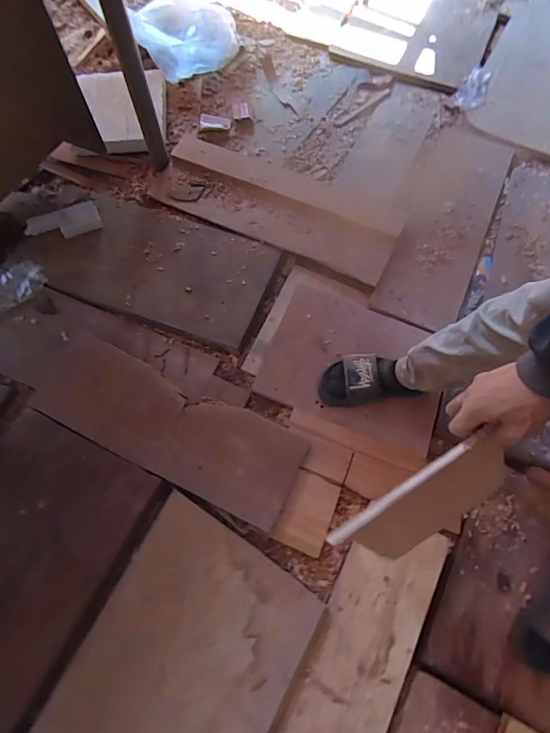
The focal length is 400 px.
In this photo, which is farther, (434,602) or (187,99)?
(187,99)

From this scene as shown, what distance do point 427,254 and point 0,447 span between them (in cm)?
105.6

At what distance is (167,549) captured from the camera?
0.69m

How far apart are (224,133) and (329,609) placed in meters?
1.23

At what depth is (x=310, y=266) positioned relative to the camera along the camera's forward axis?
1.00 metres

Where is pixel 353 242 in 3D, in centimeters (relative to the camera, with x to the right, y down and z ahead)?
(20.2, -31.7, 102.4)

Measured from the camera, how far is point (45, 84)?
89.6cm

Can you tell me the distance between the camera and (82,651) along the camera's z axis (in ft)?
2.10

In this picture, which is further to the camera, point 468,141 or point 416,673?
point 468,141

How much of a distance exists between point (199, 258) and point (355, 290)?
1.307 feet

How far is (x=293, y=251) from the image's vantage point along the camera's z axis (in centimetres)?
101.9

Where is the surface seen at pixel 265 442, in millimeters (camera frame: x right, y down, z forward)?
(-19, 152, 805)

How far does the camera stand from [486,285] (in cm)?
99.5

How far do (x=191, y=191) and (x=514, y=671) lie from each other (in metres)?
1.25

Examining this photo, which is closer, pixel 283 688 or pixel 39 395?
pixel 283 688

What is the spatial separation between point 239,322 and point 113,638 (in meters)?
0.63

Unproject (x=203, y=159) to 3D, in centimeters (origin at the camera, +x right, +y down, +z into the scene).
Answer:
(-19.5, -56.3, 109.0)

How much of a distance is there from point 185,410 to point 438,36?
1440mm

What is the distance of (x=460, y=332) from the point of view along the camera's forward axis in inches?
25.94

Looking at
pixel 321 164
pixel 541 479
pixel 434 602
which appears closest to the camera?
pixel 434 602

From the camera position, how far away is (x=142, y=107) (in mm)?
995

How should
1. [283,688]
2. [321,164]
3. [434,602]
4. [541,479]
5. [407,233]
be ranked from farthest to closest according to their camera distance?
1. [321,164]
2. [407,233]
3. [541,479]
4. [434,602]
5. [283,688]

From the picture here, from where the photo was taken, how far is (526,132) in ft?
3.77
